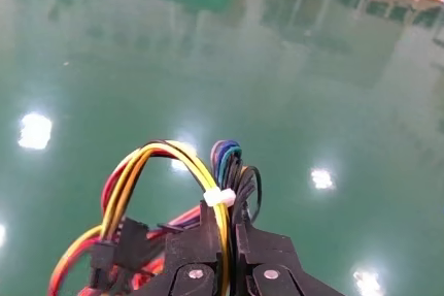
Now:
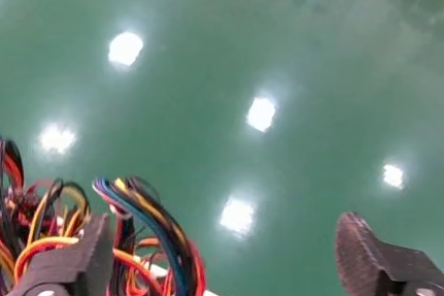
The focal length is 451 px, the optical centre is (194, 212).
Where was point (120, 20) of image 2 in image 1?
[19, 102]
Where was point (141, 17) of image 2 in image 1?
[40, 94]
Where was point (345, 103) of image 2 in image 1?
[256, 124]
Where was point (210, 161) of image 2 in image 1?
[145, 212]
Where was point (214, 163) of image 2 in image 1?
[149, 213]
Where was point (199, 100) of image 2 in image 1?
[117, 157]
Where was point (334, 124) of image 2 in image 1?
[252, 145]
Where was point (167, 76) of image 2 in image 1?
[79, 144]
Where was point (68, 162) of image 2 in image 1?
out of view
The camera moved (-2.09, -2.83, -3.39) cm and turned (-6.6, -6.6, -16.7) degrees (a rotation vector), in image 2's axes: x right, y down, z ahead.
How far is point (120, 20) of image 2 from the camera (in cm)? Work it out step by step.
In image 1: (19, 102)
Lens distortion: small
With the camera's turn undone = (19, 102) rotated by (6.6, 6.6, 16.7) degrees = (116, 11)
Parallax in y = 11 - 20 = -9 px, too small to triangulate
Depth ≈ 241.5 cm
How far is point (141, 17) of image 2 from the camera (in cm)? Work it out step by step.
In image 1: (40, 94)
Lens distortion: small
With the camera's turn undone = (40, 94) rotated by (6.6, 6.6, 16.7) degrees = (138, 8)
Parallax in y = 8 - 17 = -9 px, too small to triangulate
Depth ≈ 250.7 cm
